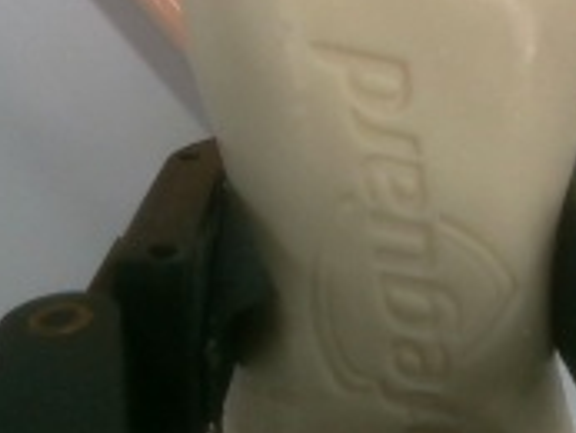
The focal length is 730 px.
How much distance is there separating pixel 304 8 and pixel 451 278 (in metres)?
0.03

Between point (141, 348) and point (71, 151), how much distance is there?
0.10 metres

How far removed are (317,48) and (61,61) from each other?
0.10 m

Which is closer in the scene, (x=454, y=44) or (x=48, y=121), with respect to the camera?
(x=454, y=44)

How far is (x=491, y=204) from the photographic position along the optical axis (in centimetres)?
7.9

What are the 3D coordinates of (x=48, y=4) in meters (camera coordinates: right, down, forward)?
(-0.052, -0.046, 0.154)

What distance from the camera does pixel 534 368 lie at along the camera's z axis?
0.281 feet

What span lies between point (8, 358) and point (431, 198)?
0.04 metres

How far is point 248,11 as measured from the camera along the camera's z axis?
77 millimetres

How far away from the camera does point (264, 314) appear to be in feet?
0.28

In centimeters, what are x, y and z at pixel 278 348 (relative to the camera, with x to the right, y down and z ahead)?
(-0.1, 1.5, 8.6)

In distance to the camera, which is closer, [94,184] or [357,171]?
[357,171]

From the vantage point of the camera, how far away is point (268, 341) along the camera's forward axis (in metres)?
0.09

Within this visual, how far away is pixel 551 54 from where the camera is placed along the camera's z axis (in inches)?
2.96

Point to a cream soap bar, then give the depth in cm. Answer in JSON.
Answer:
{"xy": [411, 178], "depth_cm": 7.8}

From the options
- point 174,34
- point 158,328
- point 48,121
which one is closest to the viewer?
point 158,328

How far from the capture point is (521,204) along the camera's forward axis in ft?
0.26

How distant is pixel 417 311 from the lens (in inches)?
3.20
